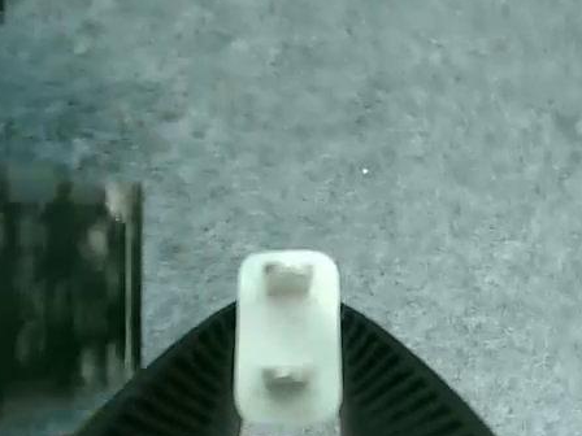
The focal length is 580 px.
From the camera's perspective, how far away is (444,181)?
0.21m

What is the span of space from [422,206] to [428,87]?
0.04 meters

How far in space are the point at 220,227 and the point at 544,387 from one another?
0.14m

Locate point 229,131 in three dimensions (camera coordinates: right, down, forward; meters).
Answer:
(-0.021, -0.030, 0.205)

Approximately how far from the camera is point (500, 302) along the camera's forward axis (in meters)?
0.22

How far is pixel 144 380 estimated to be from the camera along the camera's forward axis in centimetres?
10.0

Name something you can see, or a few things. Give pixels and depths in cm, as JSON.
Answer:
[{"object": "white two-prong plug", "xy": [287, 339], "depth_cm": 10.7}]

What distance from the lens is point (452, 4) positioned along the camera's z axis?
20.8 centimetres

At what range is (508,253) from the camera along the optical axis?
21.9 cm

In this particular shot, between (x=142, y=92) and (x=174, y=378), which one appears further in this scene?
(x=142, y=92)

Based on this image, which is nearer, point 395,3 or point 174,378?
point 174,378

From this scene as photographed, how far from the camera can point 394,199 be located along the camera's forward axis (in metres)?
0.21

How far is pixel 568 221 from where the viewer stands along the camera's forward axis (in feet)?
0.72

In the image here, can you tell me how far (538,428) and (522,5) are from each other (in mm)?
163

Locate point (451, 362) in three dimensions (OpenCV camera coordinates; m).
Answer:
(0.061, 0.055, 0.219)

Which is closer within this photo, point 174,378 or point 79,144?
point 174,378

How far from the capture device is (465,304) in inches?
8.59

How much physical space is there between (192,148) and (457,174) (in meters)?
0.10
